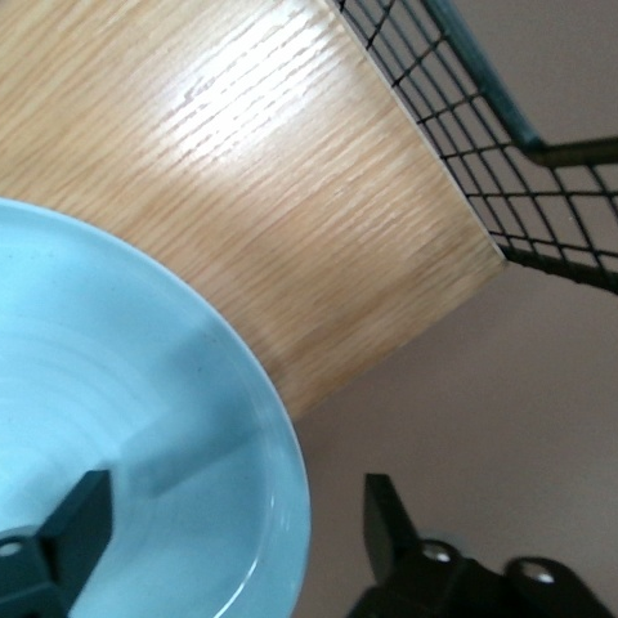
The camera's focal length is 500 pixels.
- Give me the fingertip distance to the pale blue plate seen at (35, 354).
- Approximately 0.078 metres.
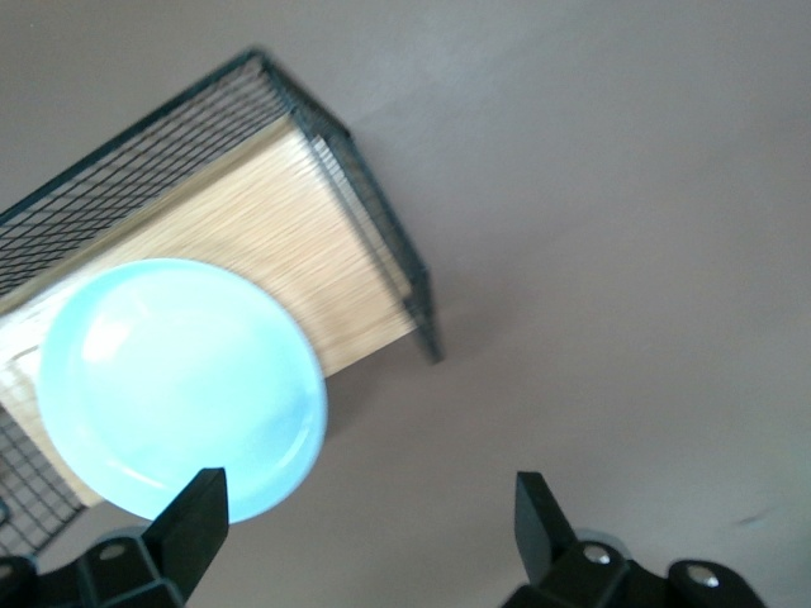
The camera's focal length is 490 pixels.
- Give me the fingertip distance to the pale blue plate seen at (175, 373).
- Approximately 0.208 metres.
